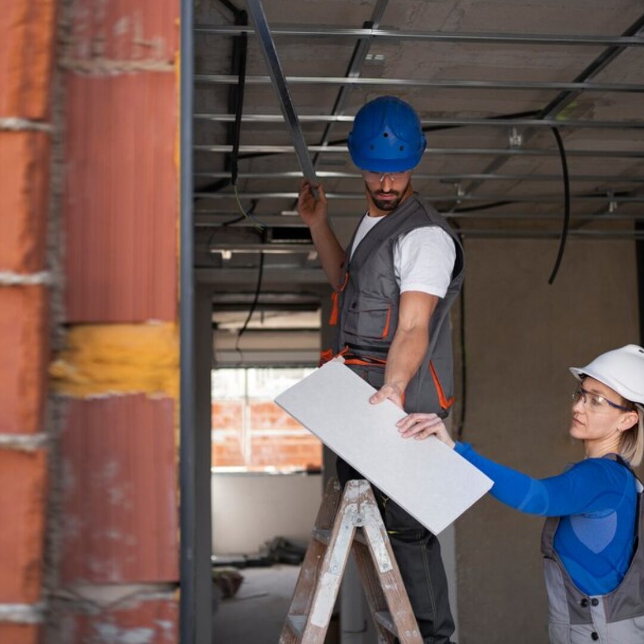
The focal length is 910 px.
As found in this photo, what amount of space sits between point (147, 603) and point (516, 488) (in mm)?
1280

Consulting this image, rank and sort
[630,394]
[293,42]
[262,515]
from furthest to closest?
[262,515], [293,42], [630,394]

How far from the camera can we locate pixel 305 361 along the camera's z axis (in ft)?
40.6

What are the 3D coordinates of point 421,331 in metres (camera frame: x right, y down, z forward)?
(0.25, 0.02, 2.31)

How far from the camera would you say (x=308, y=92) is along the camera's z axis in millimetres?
3361

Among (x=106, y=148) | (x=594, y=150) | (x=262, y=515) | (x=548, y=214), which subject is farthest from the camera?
(x=262, y=515)

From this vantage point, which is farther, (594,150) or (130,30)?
(594,150)

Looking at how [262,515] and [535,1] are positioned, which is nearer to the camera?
[535,1]

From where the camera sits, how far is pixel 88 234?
1011 mm

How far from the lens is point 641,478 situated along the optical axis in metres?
5.62

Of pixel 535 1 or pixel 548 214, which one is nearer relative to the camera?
pixel 535 1

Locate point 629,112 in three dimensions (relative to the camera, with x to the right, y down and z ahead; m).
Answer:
(1.25, -0.85, 3.72)

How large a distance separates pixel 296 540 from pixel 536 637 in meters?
7.40

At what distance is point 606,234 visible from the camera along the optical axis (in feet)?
15.9

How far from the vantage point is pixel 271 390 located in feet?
53.0

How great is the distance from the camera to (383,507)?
250 centimetres

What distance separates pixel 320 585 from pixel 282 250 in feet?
10.7

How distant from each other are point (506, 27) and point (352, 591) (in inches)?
152

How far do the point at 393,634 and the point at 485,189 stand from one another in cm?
303

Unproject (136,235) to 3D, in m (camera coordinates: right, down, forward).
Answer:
(-0.21, -0.10, 1.01)

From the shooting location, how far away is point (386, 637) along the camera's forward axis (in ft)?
8.14

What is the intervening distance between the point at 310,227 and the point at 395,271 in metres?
0.57

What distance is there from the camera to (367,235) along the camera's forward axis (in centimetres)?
261
